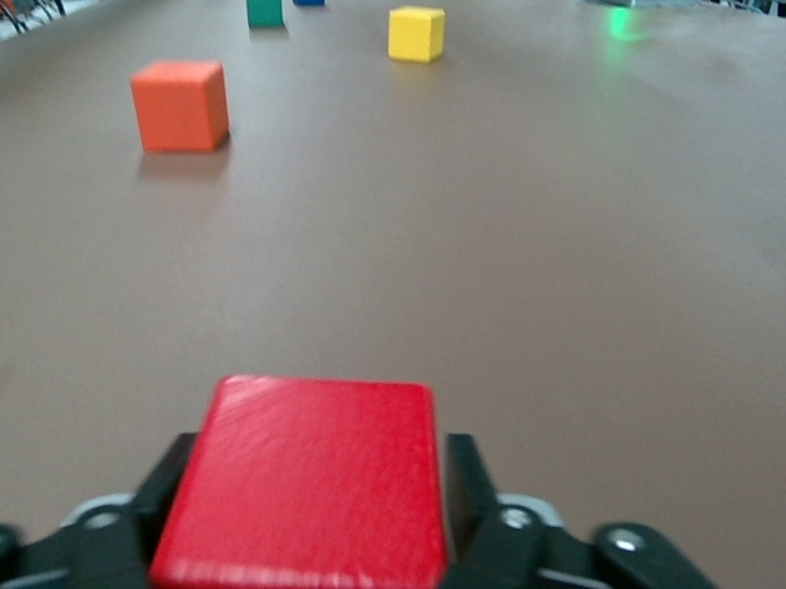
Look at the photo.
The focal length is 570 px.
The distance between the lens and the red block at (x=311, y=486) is 11.6 centimetres.
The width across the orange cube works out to 6.0 centimetres.
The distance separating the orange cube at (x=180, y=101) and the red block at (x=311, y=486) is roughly 30.9 centimetres.
